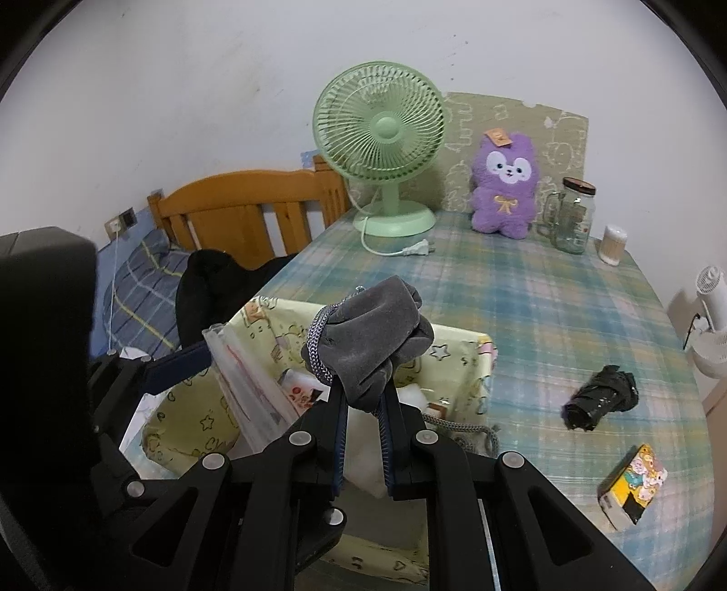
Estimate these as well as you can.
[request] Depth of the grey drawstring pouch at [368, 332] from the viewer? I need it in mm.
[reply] 111
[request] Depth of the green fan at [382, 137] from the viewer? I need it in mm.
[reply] 358
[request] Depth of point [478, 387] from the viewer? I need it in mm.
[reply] 146
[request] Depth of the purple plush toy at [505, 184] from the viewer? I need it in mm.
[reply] 432
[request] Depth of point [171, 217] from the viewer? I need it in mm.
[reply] 936
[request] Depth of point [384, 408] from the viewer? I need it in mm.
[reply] 96
